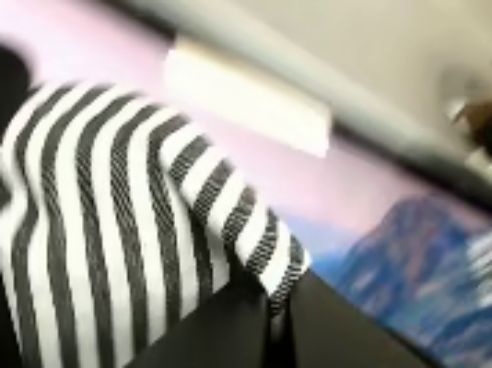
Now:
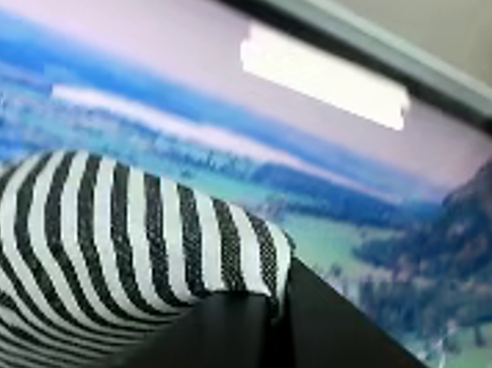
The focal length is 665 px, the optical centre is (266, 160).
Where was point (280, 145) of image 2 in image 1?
hidden
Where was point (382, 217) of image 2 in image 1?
hidden
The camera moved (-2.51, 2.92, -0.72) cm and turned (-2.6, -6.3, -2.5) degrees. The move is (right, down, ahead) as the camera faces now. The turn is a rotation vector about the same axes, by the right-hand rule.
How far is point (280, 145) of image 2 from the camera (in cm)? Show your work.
Same point in image 1: hidden, so can't triangulate
Depth by eye ≈ 67.5 cm
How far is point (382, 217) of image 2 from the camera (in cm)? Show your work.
Same point in image 1: hidden, so can't triangulate
Depth by eye ≈ 72.8 cm
